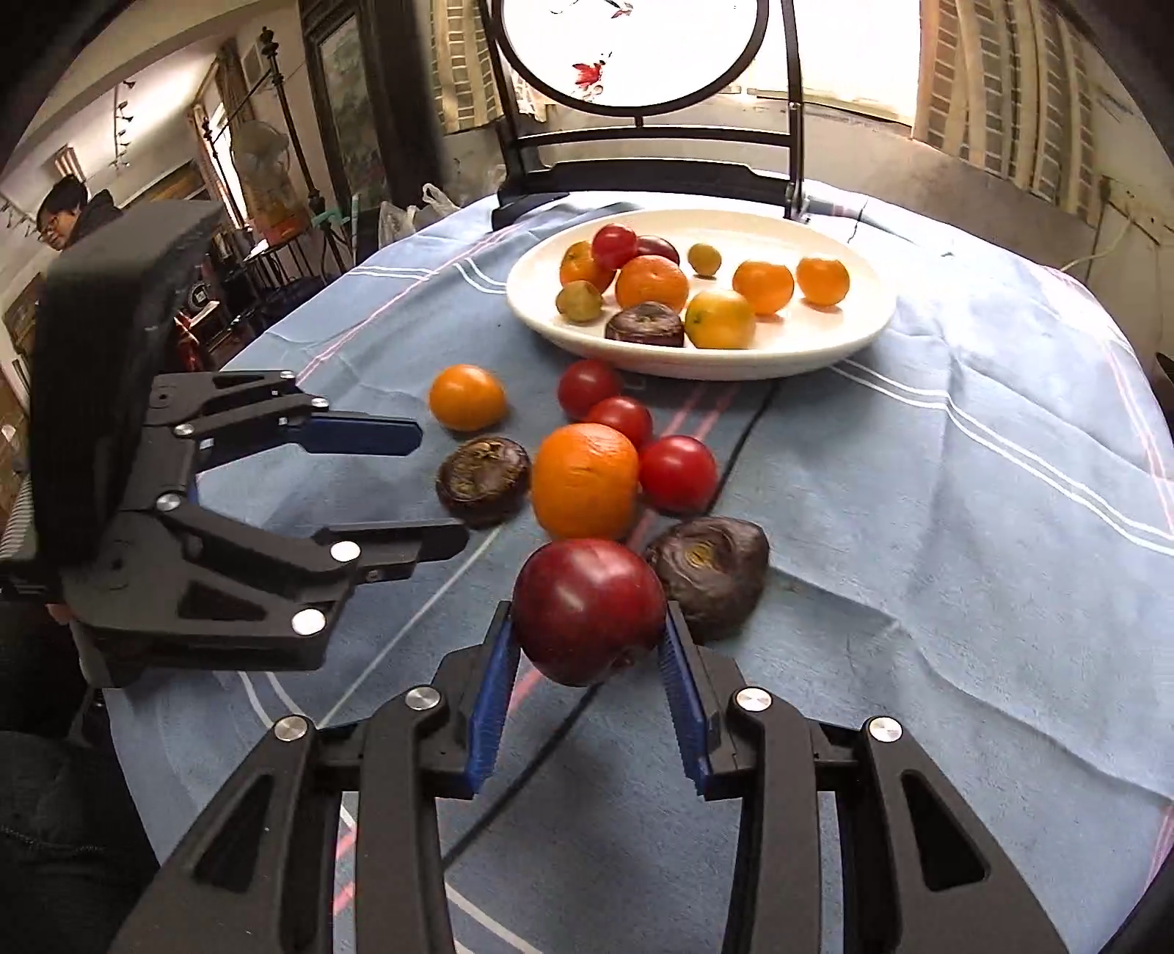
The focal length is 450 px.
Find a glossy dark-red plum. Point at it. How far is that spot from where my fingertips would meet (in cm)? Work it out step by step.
Where the fingertips would meet: pixel (593, 624), depth ≈ 12.9 cm
Glossy dark-red plum: pixel (589, 610), depth ≈ 10.0 cm
Ahead = object depth - fingertip depth = 10.0 - 12.9 = -2.9 cm
Right of the fingertips ≈ -0.1 cm
Down from the fingertips ≈ -1.2 cm
Distance = √(ahead² + right² + down²) = √((-2.9)² + (-0.1)² + (-1.2)²) = 3.1 cm
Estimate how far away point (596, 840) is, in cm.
10.5
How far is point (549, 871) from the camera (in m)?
0.099
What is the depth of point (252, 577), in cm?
10.1
